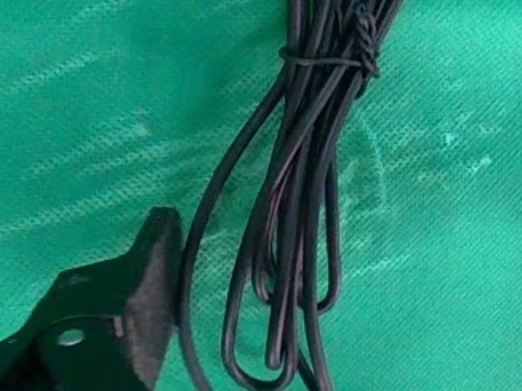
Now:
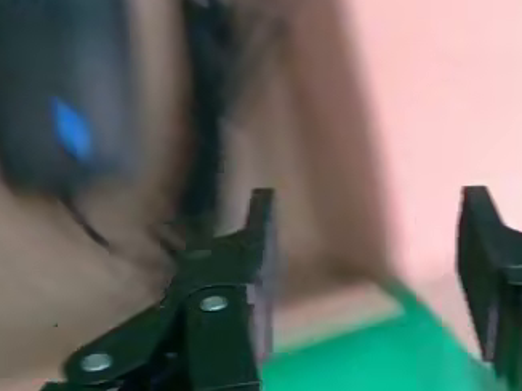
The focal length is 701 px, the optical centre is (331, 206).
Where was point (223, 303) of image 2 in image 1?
on the gripper
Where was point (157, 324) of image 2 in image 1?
on the gripper
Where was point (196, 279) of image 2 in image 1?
on the gripper
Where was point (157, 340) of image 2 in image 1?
on the gripper
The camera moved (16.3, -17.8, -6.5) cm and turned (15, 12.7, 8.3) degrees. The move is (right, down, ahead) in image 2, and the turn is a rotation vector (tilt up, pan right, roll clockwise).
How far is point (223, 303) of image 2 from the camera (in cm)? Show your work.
Match in image 1: it moves with the camera, so can't triangulate
Depth by eye ≈ 11.5 cm
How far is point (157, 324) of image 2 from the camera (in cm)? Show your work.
Match in image 1: it moves with the camera, so can't triangulate
Depth by eye ≈ 11.4 cm
